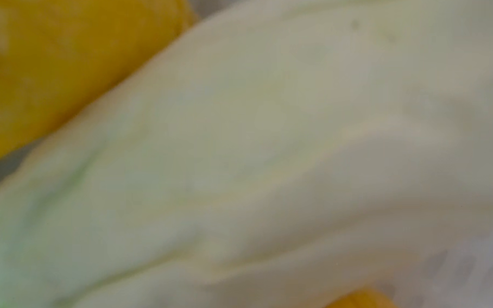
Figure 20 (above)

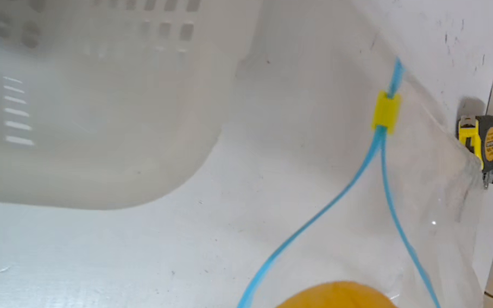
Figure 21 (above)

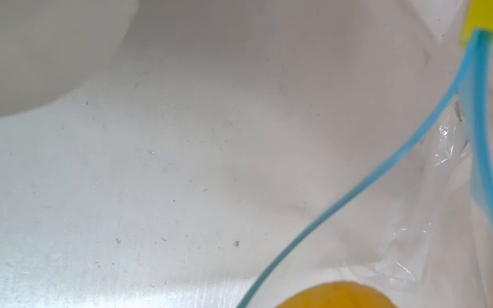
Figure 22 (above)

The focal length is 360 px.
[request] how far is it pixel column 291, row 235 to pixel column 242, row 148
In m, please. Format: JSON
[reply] {"estimate_m": 0.080}
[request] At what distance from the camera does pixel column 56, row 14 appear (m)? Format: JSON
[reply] {"estimate_m": 0.097}
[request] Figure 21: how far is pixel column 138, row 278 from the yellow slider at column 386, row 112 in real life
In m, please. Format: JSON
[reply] {"estimate_m": 0.253}
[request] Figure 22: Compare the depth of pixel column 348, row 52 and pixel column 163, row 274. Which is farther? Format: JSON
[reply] {"estimate": "pixel column 348, row 52"}
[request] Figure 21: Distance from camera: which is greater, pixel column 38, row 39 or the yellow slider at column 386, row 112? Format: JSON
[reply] {"estimate": "yellow slider at column 386, row 112"}
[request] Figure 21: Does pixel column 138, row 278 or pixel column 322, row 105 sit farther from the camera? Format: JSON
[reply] {"estimate": "pixel column 322, row 105"}
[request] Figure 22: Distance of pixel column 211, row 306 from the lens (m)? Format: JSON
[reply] {"estimate_m": 0.254}
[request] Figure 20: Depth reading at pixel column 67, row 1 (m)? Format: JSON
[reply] {"estimate_m": 0.062}
